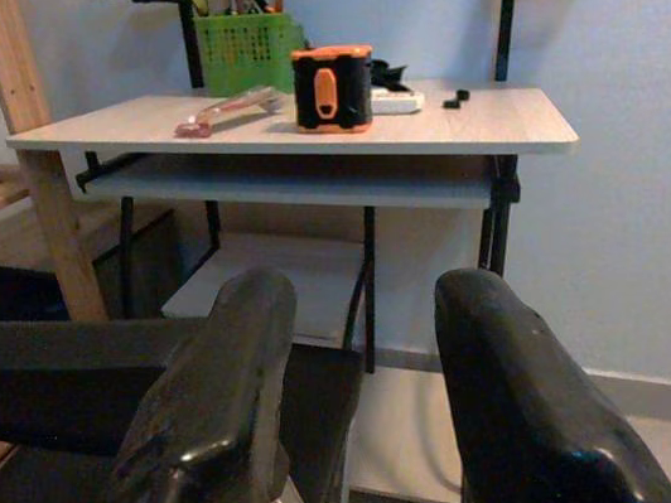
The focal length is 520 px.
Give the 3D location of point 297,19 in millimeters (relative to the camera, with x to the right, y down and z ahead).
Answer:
(-69, -411, 911)

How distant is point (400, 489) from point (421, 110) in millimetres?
653

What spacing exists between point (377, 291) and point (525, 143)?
2.212 ft

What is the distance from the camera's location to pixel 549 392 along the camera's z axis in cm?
6.3

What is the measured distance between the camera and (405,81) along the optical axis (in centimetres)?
89.8

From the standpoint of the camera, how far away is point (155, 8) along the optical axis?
97.0 cm

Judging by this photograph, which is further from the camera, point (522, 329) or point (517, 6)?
point (517, 6)

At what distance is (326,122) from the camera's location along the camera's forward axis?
57.0 cm

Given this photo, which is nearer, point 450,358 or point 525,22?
point 450,358

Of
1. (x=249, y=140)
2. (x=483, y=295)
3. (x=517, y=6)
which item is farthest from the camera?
(x=517, y=6)

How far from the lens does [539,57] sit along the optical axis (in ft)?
2.829

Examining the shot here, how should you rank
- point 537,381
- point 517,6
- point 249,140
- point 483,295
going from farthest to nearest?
1. point 517,6
2. point 249,140
3. point 483,295
4. point 537,381

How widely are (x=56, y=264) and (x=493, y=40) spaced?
78.4 centimetres

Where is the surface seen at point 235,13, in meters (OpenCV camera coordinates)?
(-0.163, -0.386, 0.832)

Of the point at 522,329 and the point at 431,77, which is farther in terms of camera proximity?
the point at 431,77

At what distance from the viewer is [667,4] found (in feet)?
2.599

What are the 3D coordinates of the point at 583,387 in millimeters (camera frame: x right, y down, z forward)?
(30, 17, 64)

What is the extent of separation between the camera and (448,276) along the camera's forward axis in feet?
0.316

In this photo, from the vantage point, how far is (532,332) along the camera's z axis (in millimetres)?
74

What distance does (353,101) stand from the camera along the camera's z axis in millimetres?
558

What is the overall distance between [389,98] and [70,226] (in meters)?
0.517

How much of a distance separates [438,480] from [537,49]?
2.497ft

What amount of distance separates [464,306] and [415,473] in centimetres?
95.2
